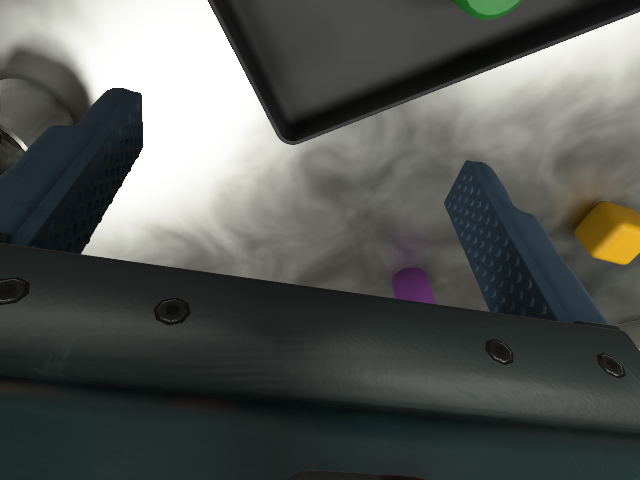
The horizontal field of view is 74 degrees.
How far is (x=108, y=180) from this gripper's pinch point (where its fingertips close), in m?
0.065

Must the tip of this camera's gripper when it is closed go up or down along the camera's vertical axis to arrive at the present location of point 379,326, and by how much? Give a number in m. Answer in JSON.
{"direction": "down", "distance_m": 0.044}

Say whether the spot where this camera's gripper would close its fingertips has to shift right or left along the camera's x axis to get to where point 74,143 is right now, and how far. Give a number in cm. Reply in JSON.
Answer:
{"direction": "left", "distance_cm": 5.6}

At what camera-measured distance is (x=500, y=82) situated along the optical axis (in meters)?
0.264

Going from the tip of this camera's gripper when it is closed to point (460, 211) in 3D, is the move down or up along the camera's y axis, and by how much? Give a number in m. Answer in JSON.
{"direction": "down", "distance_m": 0.020}

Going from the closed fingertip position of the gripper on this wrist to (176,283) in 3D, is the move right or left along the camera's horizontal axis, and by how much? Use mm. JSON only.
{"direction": "left", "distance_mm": 17}

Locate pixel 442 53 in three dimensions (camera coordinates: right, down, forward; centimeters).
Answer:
(7.2, -11.0, 25.0)

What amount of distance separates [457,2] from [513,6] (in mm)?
25

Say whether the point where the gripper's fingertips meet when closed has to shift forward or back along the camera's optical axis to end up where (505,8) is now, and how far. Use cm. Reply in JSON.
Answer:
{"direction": "forward", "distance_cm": 4.7}

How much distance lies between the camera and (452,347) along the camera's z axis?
0.217 ft

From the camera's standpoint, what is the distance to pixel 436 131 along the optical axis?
0.934 ft

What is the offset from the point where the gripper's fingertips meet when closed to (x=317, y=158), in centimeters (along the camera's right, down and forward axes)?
(0.2, -2.6, 14.7)

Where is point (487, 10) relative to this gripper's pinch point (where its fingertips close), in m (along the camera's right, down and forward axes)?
(0.082, -0.076, 0.048)

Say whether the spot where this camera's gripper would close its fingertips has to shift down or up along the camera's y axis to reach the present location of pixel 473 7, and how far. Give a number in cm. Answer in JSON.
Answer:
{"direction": "up", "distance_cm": 7.7}

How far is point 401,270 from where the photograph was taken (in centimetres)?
36.5

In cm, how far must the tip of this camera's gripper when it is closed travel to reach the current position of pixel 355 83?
13.1

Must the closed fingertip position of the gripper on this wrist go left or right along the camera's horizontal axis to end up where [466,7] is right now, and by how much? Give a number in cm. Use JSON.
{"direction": "right", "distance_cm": 7.2}

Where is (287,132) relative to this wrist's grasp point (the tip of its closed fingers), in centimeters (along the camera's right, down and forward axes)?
(-1.6, -3.6, 11.5)
